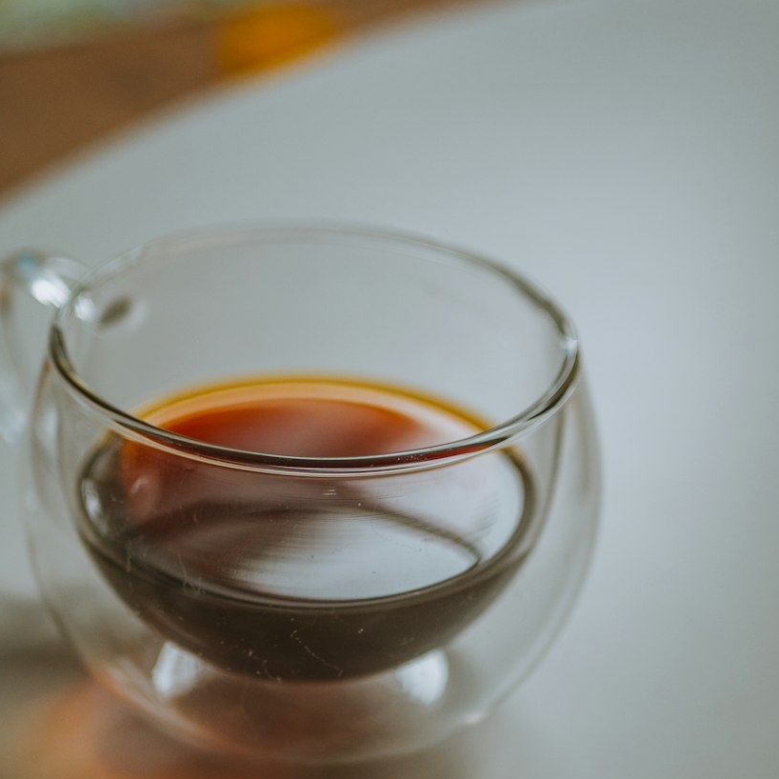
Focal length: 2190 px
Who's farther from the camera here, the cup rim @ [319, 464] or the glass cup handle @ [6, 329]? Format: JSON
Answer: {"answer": "glass cup handle"}
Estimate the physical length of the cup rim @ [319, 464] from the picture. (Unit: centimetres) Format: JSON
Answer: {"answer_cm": 7.6}
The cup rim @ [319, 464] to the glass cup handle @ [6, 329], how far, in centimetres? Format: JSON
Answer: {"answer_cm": 9.2}
